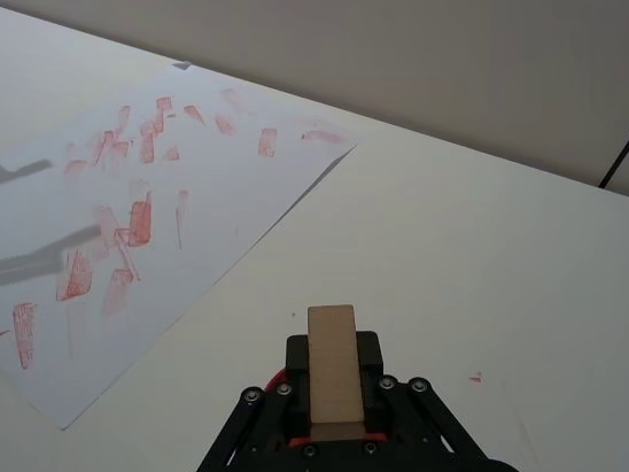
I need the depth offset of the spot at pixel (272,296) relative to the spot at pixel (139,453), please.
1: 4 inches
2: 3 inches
2

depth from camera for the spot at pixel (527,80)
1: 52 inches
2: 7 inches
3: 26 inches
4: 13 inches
4

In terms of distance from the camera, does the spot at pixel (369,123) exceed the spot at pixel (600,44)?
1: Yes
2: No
1

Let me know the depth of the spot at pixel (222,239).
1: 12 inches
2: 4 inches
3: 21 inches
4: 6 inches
1

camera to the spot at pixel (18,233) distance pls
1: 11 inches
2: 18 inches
1

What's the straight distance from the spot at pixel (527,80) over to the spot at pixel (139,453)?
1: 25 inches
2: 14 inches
2

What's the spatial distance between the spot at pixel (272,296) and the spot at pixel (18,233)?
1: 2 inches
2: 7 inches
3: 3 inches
2

